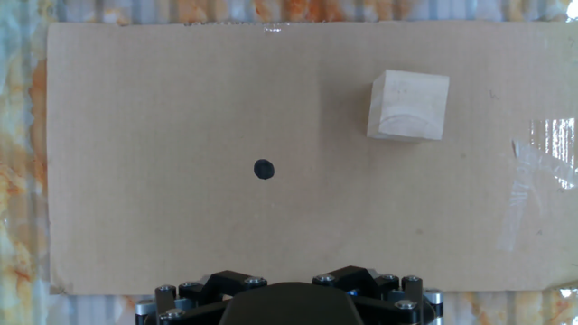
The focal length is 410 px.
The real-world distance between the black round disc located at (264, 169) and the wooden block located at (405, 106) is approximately 16.0 centimeters.
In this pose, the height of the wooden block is 6.3 centimeters.
